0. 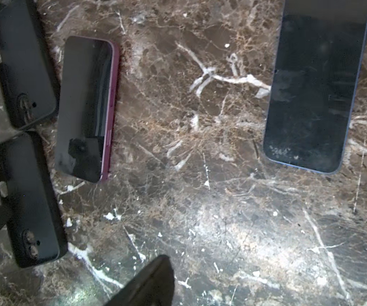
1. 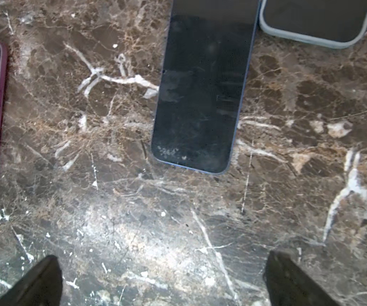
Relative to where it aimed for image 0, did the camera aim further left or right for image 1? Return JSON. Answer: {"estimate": "right"}
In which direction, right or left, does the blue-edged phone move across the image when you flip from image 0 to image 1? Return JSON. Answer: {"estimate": "left"}
